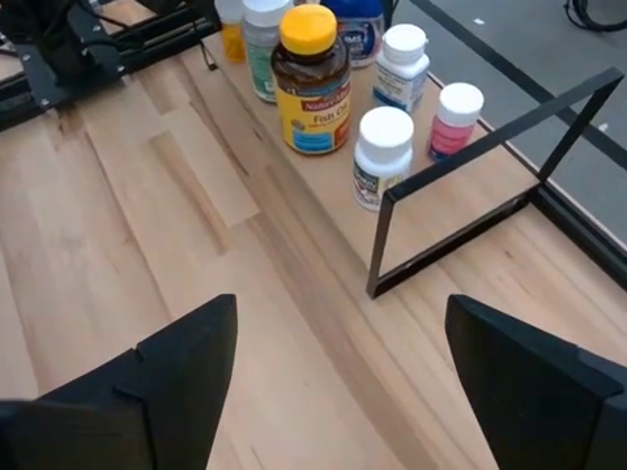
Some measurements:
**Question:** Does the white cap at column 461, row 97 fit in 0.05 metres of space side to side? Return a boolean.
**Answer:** True

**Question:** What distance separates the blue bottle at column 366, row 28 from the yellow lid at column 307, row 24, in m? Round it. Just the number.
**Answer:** 0.14

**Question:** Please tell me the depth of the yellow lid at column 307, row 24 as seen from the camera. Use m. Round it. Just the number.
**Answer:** 0.35

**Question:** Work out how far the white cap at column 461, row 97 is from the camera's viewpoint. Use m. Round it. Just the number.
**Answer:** 0.38

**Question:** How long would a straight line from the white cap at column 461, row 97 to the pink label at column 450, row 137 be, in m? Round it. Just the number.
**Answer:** 0.04

